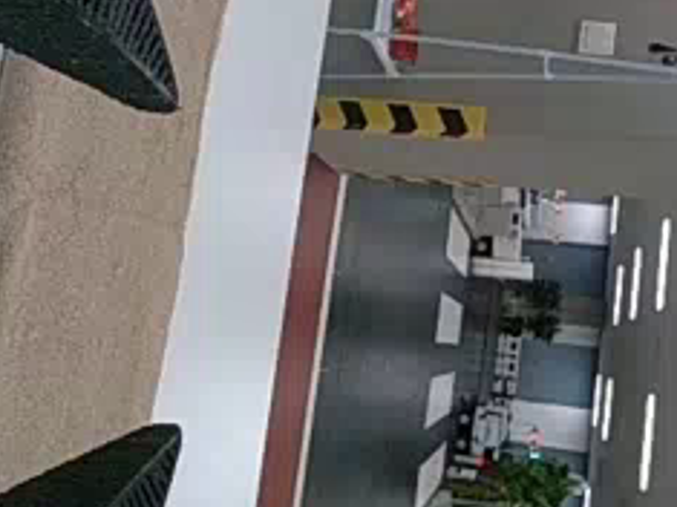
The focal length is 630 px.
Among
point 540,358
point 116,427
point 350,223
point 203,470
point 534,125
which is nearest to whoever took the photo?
point 116,427

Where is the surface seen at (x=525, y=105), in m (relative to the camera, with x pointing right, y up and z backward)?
(0.660, 0.525, -2.146)

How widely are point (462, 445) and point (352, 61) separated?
782.5cm

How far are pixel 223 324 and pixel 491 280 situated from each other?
11059 mm

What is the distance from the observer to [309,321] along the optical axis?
3178mm

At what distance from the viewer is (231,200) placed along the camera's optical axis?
0.545 metres

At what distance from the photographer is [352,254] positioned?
12.130 ft

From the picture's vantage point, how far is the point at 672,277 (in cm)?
732.9

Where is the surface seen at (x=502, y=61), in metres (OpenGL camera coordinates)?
(0.587, 0.686, -2.186)

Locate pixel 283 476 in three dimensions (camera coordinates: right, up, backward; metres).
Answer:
(-0.258, -1.084, -3.074)

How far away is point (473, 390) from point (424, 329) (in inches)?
202.91

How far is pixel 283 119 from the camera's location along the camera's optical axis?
61.7 cm

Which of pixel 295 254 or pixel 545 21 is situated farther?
pixel 295 254

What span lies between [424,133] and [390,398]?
3.084m

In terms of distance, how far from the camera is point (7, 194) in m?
0.311

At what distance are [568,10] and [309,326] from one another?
187.7 centimetres

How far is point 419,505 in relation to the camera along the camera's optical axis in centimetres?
658.7

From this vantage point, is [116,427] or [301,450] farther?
[301,450]

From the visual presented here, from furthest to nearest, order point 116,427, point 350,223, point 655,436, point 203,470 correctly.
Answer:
point 655,436, point 350,223, point 203,470, point 116,427

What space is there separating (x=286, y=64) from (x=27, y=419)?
392 mm

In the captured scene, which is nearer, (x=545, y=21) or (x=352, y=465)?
(x=545, y=21)

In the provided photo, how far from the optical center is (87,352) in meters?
0.374

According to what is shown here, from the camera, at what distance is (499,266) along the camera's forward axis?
8.934 meters
